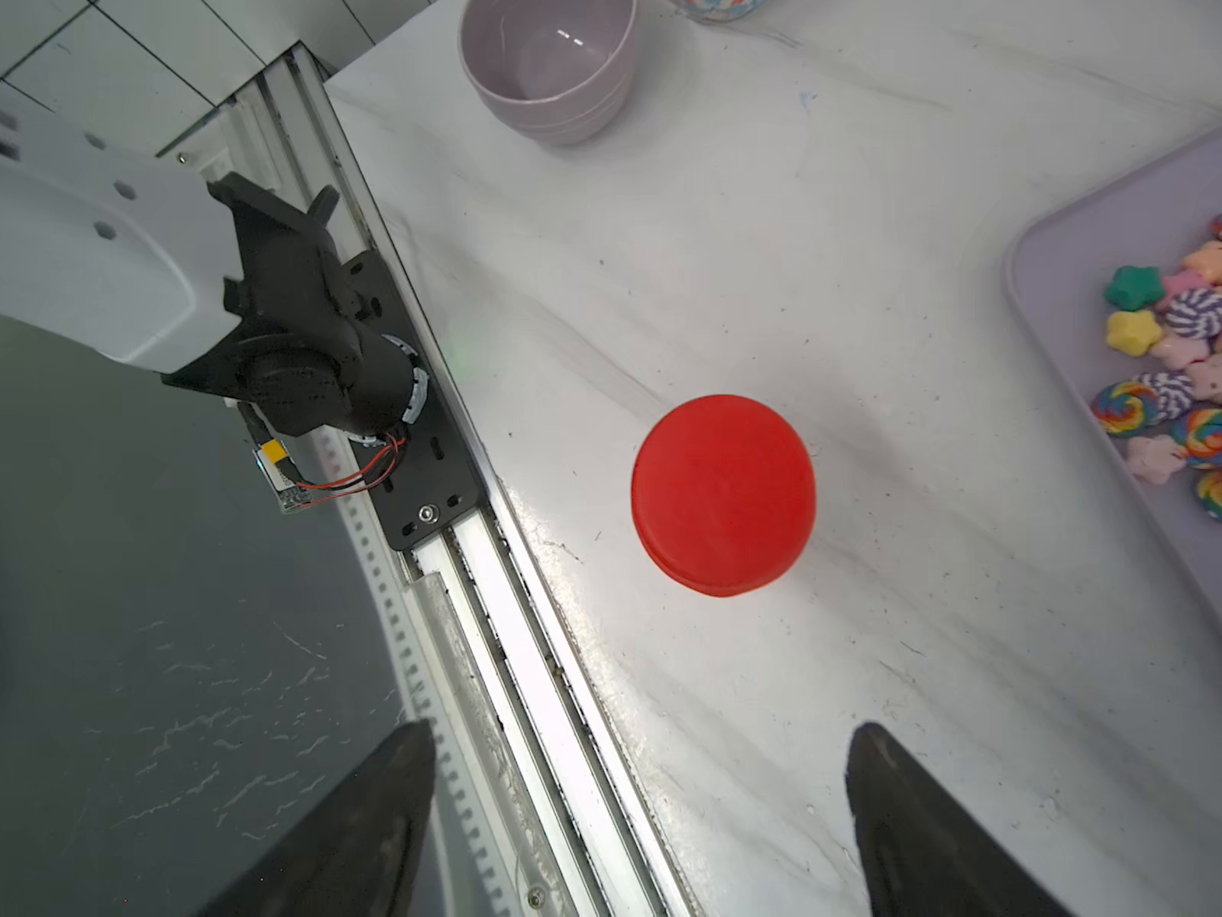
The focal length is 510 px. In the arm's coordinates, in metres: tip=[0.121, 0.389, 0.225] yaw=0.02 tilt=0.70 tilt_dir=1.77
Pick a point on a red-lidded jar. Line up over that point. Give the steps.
Red-lidded jar: at (722, 494)
Spot straight below the gripper: (694, 637)
Gap right in the image ≈ 0.017 m
Gap up in the image ≈ 0.057 m
Image right, in the arm's axes = (cos(yaw), sin(yaw)) = (cos(0.02), sin(0.02)) = (1.000, 0.020)
Image up, in the arm's axes = (-sin(yaw), cos(yaw)) = (-0.020, 1.000)
Move = gap right × image right + gap up × image up = 0.017 × (1.000, 0.020) + 0.057 × (-0.020, 1.000) = (0.016, 0.057) m
Target = tip + move = (0.121, 0.389) + (0.016, 0.057) = (0.137, 0.446) m
Length of the move = √(0.016² + 0.057²) = 0.059 m
Lined up already (within 0.02 m)? 0.059 ≥ 0.02, so no
